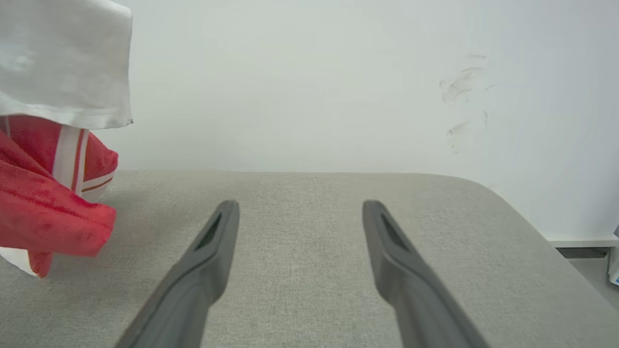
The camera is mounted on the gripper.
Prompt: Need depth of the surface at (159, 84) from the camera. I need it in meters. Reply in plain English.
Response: The surface at (159, 84) sits about 0.604 m away.

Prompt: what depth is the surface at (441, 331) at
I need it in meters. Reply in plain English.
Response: The surface at (441, 331) sits about 0.063 m away.

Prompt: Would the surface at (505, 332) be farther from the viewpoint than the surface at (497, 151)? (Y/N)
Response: N

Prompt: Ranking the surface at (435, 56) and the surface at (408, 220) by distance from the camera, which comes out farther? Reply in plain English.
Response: The surface at (435, 56) is deeper.

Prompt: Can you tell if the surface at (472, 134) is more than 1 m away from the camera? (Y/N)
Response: N

